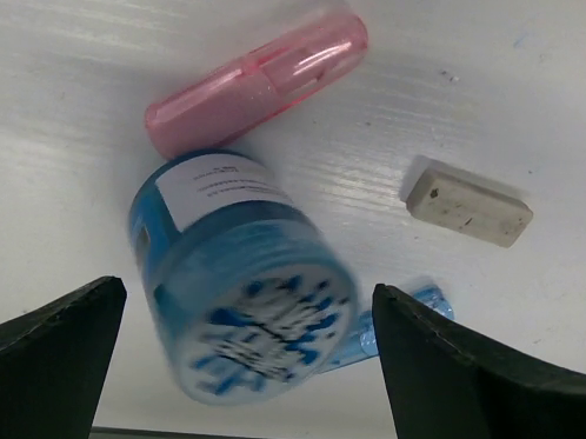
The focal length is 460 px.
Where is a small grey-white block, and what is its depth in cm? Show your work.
Pixel: (445, 200)
Edge pixels: (460, 232), (478, 186)
Size in the image = sqrt((478 - 460)**2 + (232 - 186)**2) = 49 px
True size ~ 2.2 cm
Distance = focal length * true size / size in the image = 460 * 2.2 / 49 = 20.7 cm
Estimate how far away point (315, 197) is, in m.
0.202
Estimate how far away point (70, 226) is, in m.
0.201
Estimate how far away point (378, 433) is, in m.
0.305
